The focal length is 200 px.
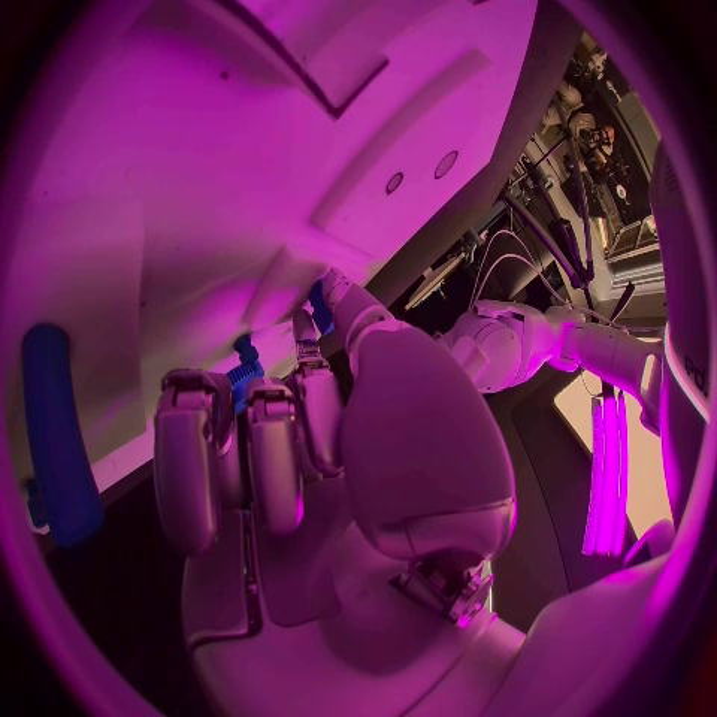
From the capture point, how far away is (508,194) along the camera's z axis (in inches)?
15.20

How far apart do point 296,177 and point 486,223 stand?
4.382 feet

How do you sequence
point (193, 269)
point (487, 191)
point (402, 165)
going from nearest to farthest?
point (193, 269) → point (402, 165) → point (487, 191)

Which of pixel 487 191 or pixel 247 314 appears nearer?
pixel 247 314

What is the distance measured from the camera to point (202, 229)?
51 mm

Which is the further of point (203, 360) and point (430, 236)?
point (430, 236)

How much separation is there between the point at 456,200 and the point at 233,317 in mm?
281

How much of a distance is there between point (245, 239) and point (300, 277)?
0.049 meters

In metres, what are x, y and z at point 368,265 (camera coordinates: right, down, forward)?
(0.015, -0.072, 0.187)

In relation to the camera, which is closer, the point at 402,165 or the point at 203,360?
the point at 402,165

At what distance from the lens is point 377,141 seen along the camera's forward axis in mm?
67

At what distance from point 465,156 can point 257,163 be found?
0.161 m

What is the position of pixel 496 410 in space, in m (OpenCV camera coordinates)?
(1.967, 0.569, 2.310)

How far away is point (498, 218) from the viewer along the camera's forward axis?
0.965 meters

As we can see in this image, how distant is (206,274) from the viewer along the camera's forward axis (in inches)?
2.67

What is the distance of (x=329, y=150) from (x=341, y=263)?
0.081m

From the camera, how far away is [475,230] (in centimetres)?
97.1

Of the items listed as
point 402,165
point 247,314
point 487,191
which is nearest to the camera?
point 402,165

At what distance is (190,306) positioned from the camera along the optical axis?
7.2cm

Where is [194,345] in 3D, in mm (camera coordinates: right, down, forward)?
(-90, -6, 94)

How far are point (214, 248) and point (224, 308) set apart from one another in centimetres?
3.8

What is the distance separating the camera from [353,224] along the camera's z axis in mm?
107

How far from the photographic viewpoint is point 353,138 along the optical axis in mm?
63
